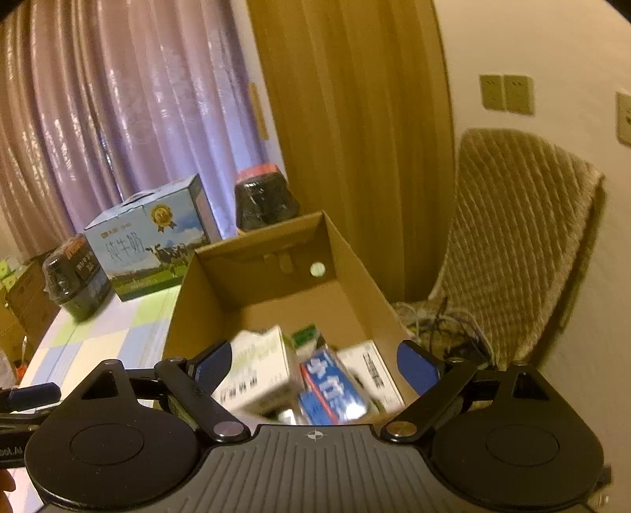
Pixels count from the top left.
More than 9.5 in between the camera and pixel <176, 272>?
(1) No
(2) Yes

2

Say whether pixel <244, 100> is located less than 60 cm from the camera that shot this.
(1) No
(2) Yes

1

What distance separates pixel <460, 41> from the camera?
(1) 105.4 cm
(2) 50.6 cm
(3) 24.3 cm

2

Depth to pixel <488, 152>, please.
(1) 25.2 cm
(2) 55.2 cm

2

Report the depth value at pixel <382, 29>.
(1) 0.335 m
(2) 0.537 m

2

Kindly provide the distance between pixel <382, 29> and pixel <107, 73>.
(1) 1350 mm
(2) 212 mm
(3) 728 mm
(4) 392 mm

1

